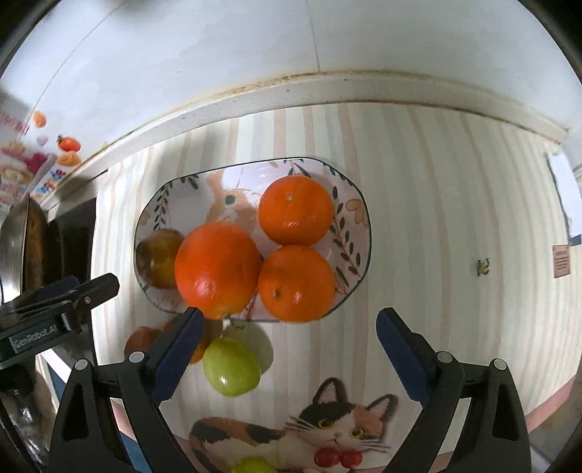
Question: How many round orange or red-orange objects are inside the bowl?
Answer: There are three round orange or red-orange objects inside the bowl.

Question: Say how far the patterned bowl @ (349,204) is from the green fruit @ (231,366). No need to be exact.
Answer: 18 cm.

Question: Determine whether the surface at (377,136) is positioned farther from the camera than the brown apple @ (160,258). True or false?
Answer: True.

Question: Give me the range from the camera to the green fruit @ (231,366). No need to be exact.
Answer: 18 cm.

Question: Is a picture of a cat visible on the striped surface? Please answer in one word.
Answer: Yes

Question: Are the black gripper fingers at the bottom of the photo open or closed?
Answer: Open, with a gap

Question: Range to the patterned bowl @ (349,204)? No need to be exact.
Answer: 20 cm.

